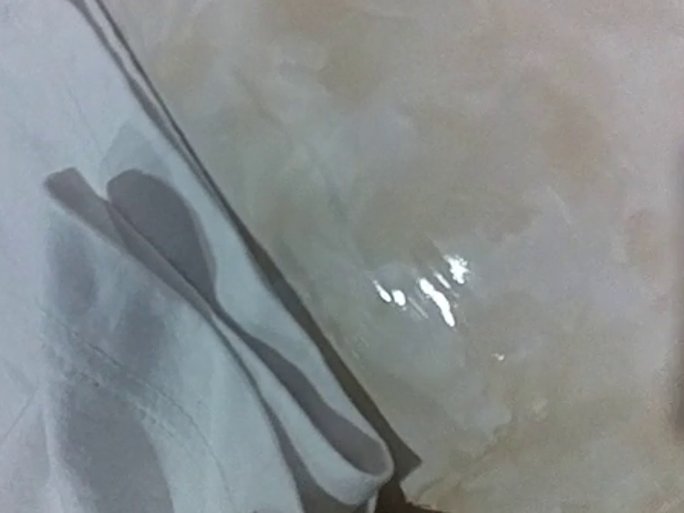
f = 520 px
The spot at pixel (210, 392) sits 110 mm from the camera.
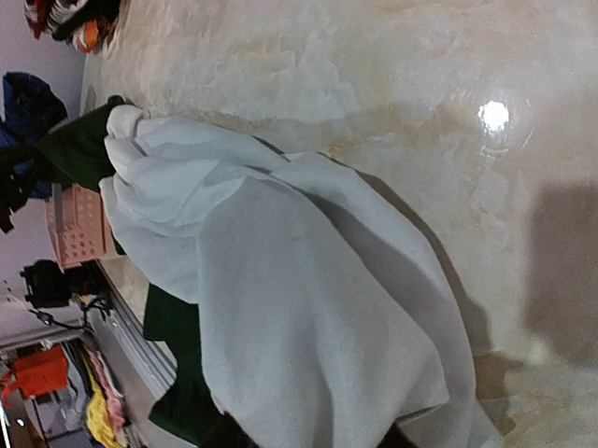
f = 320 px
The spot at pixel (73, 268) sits 505 mm from the camera.
